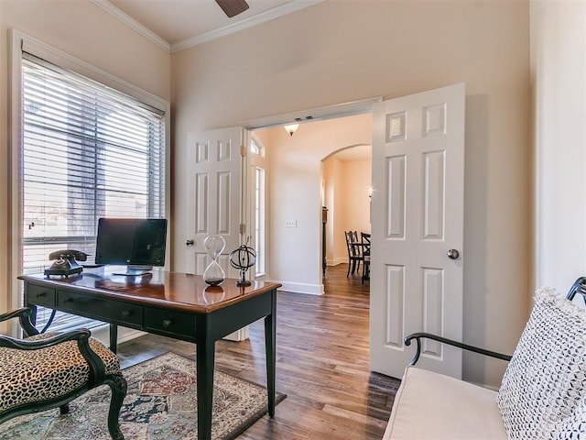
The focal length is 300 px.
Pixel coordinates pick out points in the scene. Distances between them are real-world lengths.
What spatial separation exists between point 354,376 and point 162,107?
3.28m

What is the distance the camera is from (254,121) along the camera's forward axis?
2918 mm

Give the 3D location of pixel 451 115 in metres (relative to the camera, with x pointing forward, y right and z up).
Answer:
(2.04, 1.09, 0.72)

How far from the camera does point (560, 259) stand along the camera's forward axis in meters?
1.49

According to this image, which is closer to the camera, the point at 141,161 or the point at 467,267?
the point at 467,267

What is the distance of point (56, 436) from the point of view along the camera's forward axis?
1.58 m

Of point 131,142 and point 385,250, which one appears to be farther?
point 131,142

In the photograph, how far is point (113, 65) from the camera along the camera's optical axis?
2.84 m

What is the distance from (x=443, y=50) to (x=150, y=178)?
2.99m

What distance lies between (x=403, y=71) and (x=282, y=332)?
271 cm

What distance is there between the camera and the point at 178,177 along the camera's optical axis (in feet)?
11.2

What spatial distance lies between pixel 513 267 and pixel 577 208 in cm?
82

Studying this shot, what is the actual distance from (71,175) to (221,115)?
147 centimetres

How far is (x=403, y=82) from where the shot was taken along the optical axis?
91.5 inches

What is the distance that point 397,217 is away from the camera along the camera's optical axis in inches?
88.7

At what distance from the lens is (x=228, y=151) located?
2973 millimetres

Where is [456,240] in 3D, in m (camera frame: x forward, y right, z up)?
(2.03, 1.12, -0.14)

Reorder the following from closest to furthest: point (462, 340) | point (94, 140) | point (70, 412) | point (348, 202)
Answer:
point (70, 412) → point (462, 340) → point (94, 140) → point (348, 202)

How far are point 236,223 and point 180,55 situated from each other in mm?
2080

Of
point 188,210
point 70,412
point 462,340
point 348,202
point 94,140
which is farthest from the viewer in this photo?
point 348,202

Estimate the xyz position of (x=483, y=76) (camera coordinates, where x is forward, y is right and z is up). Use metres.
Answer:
(2.08, 1.33, 1.00)

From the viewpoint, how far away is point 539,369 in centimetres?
92

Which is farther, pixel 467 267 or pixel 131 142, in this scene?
pixel 131 142
